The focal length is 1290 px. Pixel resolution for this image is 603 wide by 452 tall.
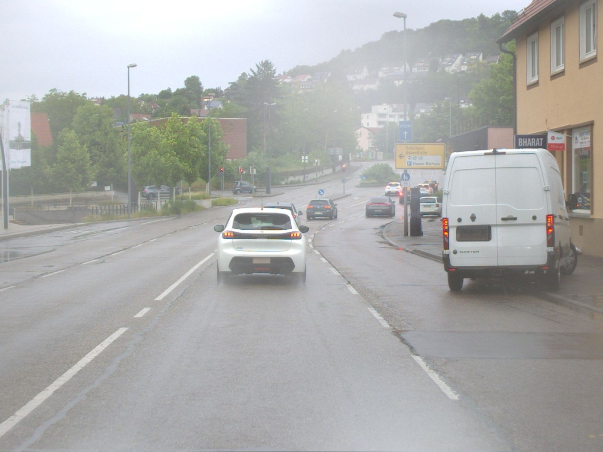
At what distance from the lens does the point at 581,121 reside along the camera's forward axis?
34862 mm

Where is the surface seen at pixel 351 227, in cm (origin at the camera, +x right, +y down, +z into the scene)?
(227, 8, 5931)

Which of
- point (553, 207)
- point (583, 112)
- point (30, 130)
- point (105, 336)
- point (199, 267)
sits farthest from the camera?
point (30, 130)

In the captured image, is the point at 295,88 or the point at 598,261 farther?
the point at 295,88

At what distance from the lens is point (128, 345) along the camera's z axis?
13505 millimetres

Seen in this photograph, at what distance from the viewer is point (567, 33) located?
37.4m

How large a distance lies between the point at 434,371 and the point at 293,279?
1173 cm

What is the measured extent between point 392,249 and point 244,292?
38.5 m

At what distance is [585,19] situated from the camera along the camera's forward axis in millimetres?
34606

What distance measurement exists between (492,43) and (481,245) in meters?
37.4

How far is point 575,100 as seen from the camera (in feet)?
118

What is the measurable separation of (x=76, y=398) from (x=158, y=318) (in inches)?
264

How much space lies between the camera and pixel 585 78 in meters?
34.7

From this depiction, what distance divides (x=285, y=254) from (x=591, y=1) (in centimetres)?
1454

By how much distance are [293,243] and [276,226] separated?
0.43 meters

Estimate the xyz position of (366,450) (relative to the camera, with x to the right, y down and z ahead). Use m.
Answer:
(0.41, 1.38, 8.03)

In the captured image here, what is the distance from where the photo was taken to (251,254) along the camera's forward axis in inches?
920

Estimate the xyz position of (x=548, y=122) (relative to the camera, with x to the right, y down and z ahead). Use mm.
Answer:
(7569, -3150, 39727)

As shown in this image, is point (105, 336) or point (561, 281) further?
point (561, 281)

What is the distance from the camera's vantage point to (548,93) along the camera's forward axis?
130 feet

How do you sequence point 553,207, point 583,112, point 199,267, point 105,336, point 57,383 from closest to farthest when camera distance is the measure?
point 57,383
point 105,336
point 553,207
point 199,267
point 583,112

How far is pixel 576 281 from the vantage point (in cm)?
2434

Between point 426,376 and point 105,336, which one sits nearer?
point 426,376
